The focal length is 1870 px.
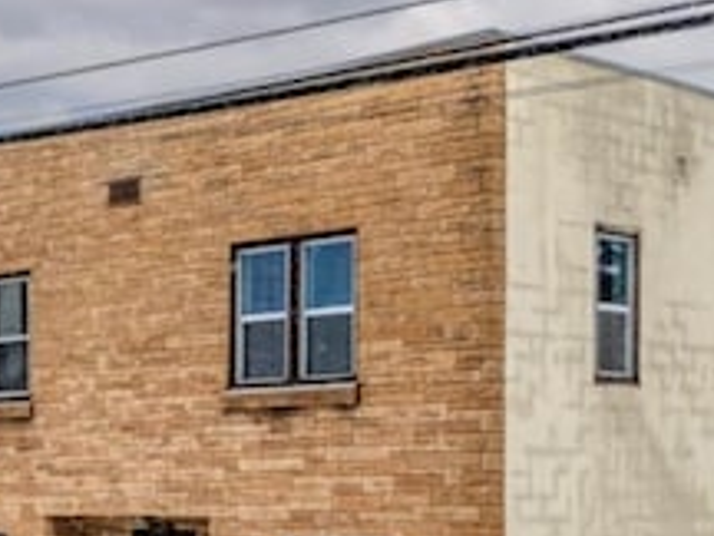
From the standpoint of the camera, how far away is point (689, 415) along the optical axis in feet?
60.3

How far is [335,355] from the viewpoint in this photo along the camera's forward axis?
17.4m

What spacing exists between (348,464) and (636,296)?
3.17 meters

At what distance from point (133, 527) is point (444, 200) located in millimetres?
5287

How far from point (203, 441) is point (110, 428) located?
1318mm

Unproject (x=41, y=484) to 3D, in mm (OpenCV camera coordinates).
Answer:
(-3355, 2298, 19626)

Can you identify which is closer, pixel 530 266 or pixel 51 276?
pixel 530 266

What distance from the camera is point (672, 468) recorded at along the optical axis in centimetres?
1807

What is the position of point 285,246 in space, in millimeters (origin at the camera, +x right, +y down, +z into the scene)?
(-678, -205, 17857)

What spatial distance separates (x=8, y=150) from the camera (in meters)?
20.3

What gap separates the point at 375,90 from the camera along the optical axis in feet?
56.6

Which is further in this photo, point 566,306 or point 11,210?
point 11,210

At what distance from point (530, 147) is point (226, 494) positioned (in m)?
4.42

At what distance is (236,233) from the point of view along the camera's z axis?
18131 mm

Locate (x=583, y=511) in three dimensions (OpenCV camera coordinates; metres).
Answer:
(2.02, 2.18, 16.90)

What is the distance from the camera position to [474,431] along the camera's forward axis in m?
16.3

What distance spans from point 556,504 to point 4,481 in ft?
21.4

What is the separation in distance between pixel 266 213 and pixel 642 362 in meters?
3.81

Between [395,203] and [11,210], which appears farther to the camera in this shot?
[11,210]

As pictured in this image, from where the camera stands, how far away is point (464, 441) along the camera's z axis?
16.3 metres

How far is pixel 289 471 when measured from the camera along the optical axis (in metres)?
17.5
